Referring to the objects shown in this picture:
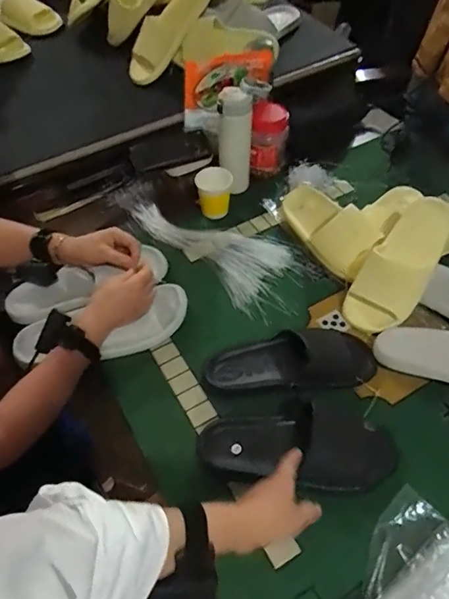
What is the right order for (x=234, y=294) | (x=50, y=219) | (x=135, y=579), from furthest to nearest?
(x=50, y=219), (x=234, y=294), (x=135, y=579)

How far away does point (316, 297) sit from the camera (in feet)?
2.74

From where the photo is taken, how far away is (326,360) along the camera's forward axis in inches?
28.90

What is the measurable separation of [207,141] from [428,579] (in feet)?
2.87

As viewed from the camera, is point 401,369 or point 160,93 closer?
point 401,369

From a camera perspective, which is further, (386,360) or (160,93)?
(160,93)

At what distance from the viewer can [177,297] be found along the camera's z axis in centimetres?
81.3

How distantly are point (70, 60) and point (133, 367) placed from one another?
2.674 feet

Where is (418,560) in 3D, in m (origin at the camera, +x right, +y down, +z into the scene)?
(0.229, 0.308, 0.565)

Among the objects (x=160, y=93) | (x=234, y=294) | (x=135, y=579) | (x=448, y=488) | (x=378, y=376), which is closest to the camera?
(x=135, y=579)

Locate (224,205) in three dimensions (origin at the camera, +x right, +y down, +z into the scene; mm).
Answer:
(-1, -184, 940)

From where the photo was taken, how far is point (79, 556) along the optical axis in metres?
0.32

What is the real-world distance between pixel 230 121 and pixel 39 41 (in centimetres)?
60.8

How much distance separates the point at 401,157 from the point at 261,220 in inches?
14.84

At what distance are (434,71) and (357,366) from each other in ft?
2.27

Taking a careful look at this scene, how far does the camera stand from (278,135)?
953 mm

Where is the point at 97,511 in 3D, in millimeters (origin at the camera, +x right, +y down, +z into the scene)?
(-98, 164, 370)

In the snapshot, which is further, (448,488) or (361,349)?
(361,349)

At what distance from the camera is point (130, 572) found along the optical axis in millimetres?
360

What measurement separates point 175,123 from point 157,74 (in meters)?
0.16

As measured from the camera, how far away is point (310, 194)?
90.6 cm

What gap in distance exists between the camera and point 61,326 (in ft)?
2.40

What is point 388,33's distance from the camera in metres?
1.38
